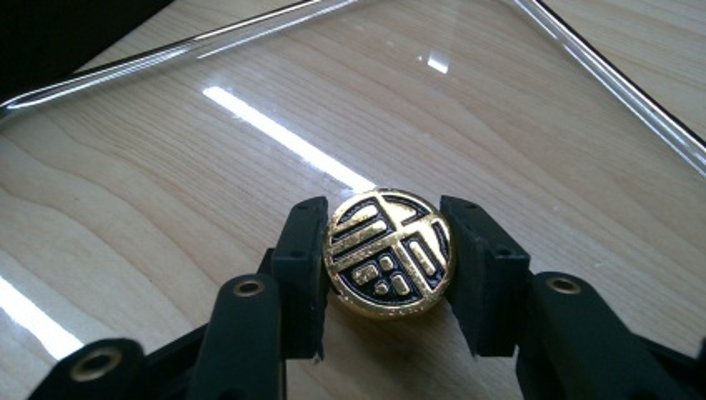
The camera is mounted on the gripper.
lens-to-surface at (187, 282) distance (centimeters) ... 11.3
lens-to-surface at (540, 269) distance (centimeters) ... 11.6
lens-to-surface at (660, 175) distance (centimeters) ... 13.2
lens-to-surface at (670, 260) distance (centimeters) ... 11.7
